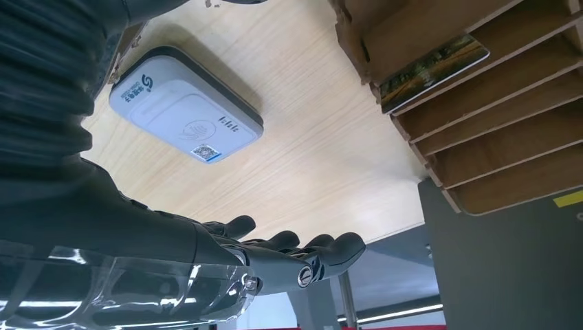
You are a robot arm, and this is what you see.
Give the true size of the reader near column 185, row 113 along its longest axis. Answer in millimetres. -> Approximately 122 millimetres.
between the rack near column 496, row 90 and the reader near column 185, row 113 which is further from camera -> The reader is deeper.
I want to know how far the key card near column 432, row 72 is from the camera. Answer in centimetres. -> Roughly 14.8 centimetres.
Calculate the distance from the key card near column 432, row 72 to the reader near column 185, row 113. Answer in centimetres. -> ~20.1 centimetres
